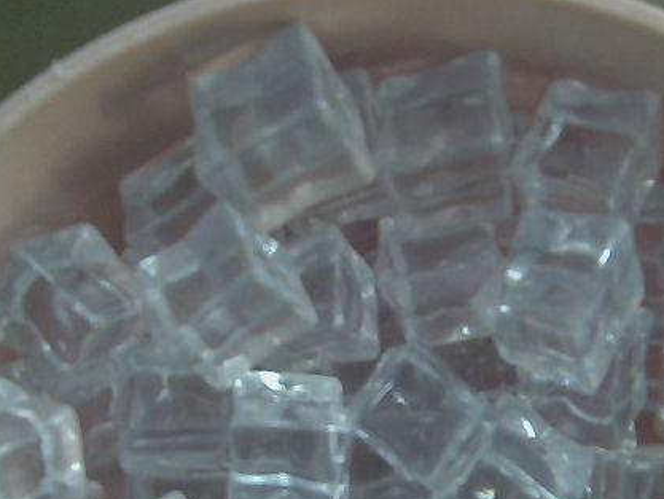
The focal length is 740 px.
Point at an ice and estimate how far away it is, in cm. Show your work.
Location: (282, 147)
Edges: (196, 170), (351, 92)
Apparent size = √((351 - 196)² + (170 - 92)²) = 174 px
Real size ≈ 2.9 cm
Distance = focal length × real size / apparent size = 740 × 2.9 / 174 = 12.3 cm
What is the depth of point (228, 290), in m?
0.13
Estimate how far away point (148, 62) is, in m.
0.12
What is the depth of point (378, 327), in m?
0.15
